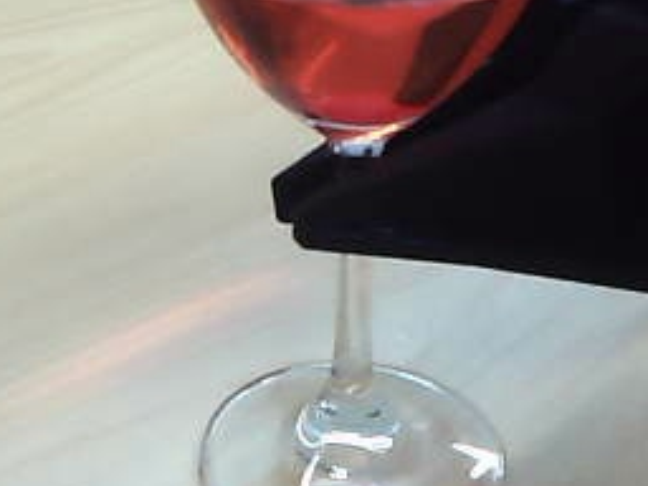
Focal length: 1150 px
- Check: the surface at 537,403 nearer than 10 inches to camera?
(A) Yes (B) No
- B
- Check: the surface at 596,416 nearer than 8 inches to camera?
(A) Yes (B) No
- B
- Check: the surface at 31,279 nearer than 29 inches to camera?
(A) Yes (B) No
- A
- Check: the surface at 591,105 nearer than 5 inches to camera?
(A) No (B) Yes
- A
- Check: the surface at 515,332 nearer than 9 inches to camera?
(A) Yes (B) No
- B
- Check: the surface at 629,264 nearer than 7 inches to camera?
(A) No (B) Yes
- A
